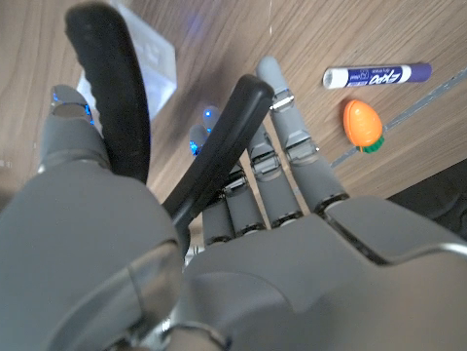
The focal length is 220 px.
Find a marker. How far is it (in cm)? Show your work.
Location: (377, 75)
Endpoints: (322, 79), (431, 70)
Apparent size = sqrt((431 - 322)^2 + (79 - 70)^2) = 109 px
True size: about 11.9 cm
Depth = focal length * true size / apparent size = 220 * 11.9 / 109 = 24.0 cm
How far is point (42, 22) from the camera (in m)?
0.164
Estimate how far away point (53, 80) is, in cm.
19.7
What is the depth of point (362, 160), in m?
0.378
